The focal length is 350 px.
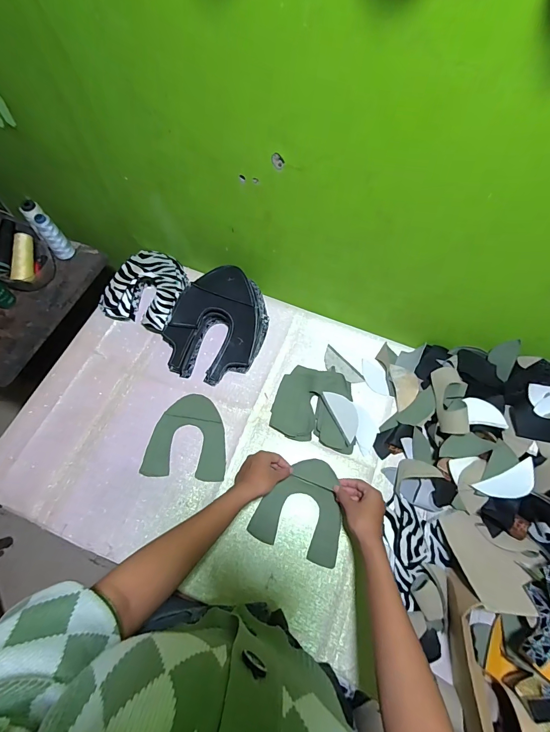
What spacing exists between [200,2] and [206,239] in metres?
0.39

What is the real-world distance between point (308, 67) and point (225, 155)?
7.18 inches

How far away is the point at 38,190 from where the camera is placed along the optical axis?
2.821 ft

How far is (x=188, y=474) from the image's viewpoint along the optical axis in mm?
653

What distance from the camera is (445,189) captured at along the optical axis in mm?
443

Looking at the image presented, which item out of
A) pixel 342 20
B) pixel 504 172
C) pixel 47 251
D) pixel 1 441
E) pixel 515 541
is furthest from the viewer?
pixel 47 251

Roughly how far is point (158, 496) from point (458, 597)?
1.684 ft

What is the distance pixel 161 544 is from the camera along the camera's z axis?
0.40m

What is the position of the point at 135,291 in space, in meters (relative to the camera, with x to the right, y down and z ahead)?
(-0.318, -0.171, 0.787)

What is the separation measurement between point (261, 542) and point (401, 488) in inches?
10.70

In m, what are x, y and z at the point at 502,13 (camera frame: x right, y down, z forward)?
(0.195, -0.303, 0.296)

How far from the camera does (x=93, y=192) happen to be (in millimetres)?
782

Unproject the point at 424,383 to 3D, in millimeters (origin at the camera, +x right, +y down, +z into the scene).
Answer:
(305, 36, 704)

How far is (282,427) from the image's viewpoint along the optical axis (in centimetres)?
68.2

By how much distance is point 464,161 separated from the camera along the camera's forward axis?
0.41 meters

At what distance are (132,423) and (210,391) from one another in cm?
16.7

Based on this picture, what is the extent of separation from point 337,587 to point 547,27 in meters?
0.74

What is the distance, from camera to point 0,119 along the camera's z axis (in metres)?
0.70

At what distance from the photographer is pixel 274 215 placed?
0.60m

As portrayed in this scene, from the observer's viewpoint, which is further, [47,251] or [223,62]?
[47,251]

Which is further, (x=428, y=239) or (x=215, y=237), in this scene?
(x=215, y=237)

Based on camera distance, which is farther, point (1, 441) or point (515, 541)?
point (1, 441)

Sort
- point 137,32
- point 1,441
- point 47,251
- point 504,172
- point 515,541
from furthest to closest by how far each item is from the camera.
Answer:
point 47,251 → point 1,441 → point 515,541 → point 137,32 → point 504,172
